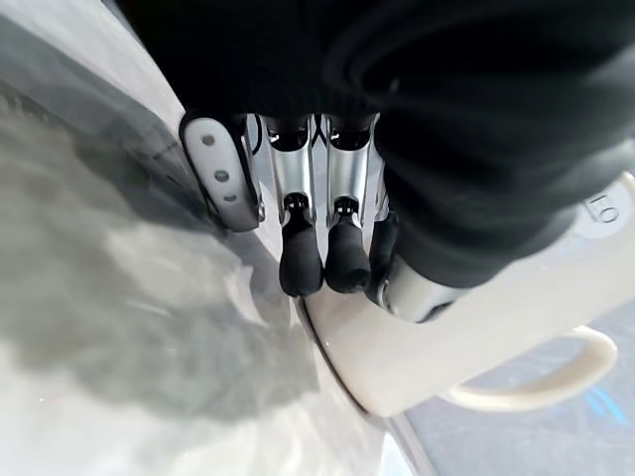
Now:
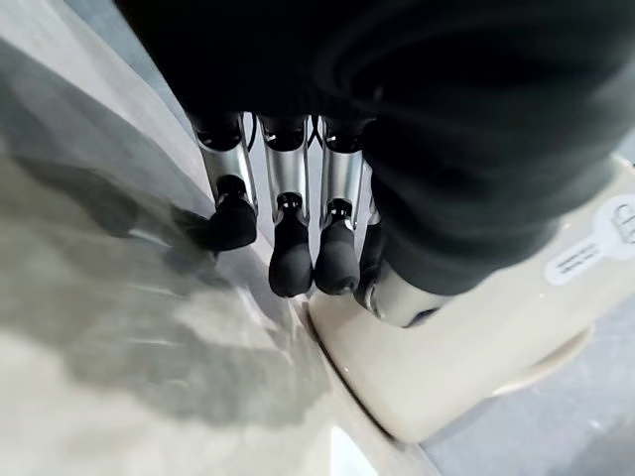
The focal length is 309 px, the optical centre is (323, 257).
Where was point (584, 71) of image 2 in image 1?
on the gripper
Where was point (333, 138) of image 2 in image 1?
on the gripper
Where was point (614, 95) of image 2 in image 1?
on the gripper
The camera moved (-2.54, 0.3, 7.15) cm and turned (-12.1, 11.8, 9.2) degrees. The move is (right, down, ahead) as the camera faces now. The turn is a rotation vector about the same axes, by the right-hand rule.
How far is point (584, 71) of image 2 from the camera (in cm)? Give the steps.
In image 1: it moves with the camera, so can't triangulate
Depth ≈ 4.0 cm
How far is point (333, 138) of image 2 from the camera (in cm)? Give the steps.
In image 1: it moves with the camera, so can't triangulate
Depth ≈ 12.1 cm
